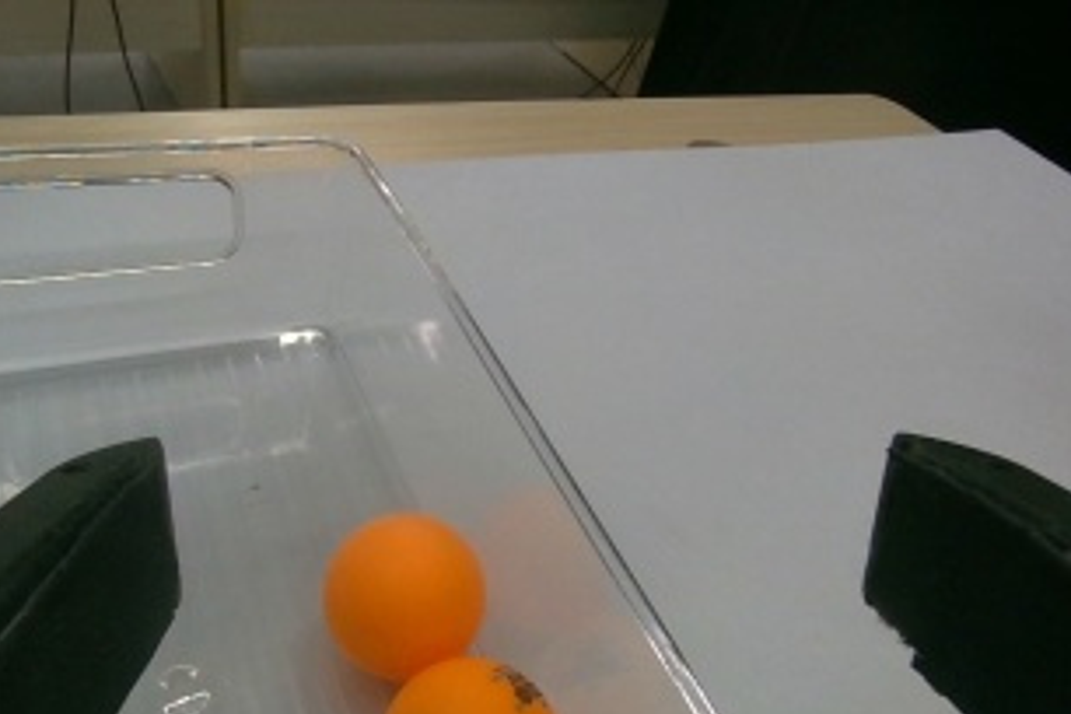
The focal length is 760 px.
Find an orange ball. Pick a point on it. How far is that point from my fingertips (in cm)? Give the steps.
Where the fingertips would meet: at (509, 470), depth: about 11.4 cm
Orange ball: at (404, 579), depth: about 17.7 cm
Ahead = object depth - fingertip depth = 17.7 - 11.4 = 6.3 cm
Right of the fingertips: about -1.9 cm
Down from the fingertips: about 3.0 cm
Total distance = sqrt(ahead^2 + right^2 + down^2) = sqrt(6.3^2 + (-1.9)^2 + 3.0^2) = 7.2 cm
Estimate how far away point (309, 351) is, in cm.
27.8
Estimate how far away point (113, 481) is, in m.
0.08
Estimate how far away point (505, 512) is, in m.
0.19
